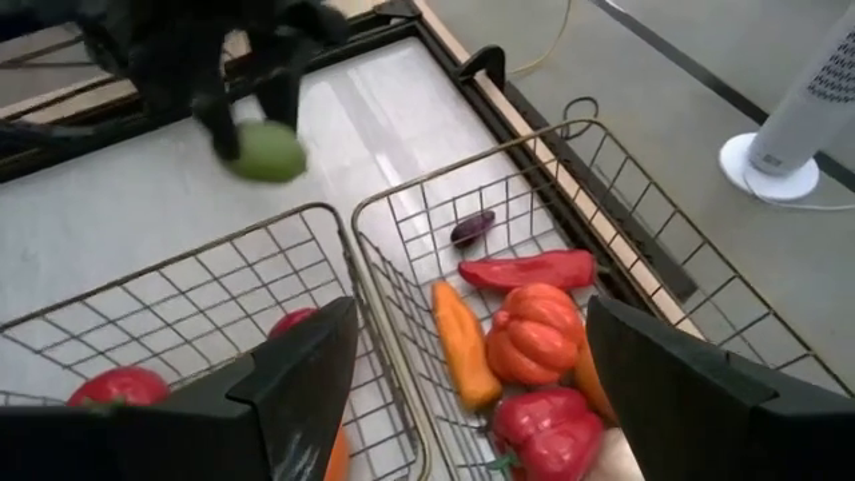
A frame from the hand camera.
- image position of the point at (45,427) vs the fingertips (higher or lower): lower
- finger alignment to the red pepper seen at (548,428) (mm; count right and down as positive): [69, 171]
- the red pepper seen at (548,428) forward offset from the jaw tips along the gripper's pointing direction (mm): 143
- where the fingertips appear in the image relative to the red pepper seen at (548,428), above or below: above
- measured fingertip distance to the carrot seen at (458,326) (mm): 278
